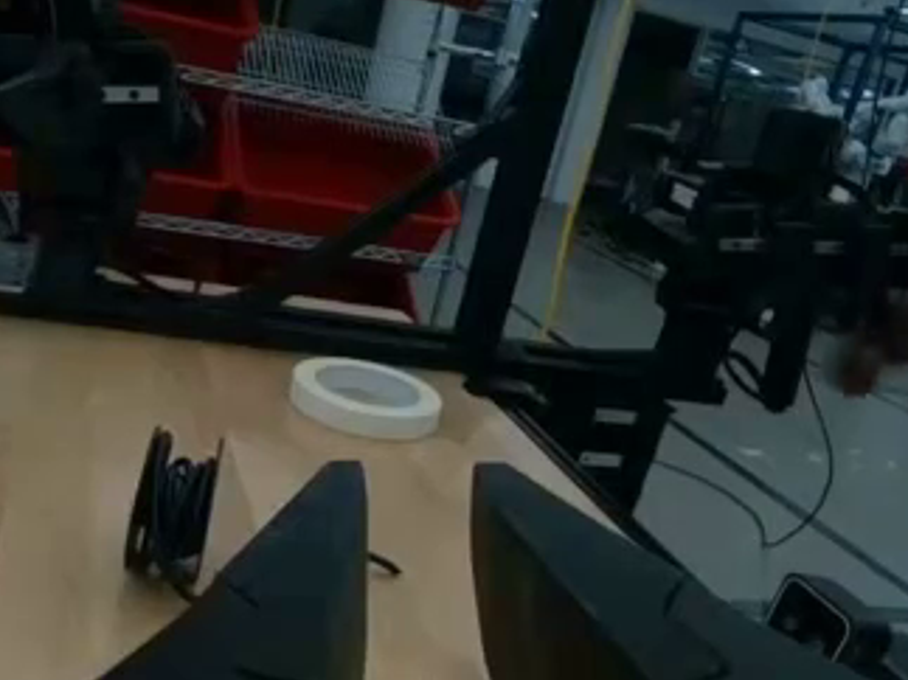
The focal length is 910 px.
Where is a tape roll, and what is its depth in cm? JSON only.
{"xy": [403, 408], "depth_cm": 68.4}
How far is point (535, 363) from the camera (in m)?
0.893
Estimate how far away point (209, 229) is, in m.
2.248
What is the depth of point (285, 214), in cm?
230.9
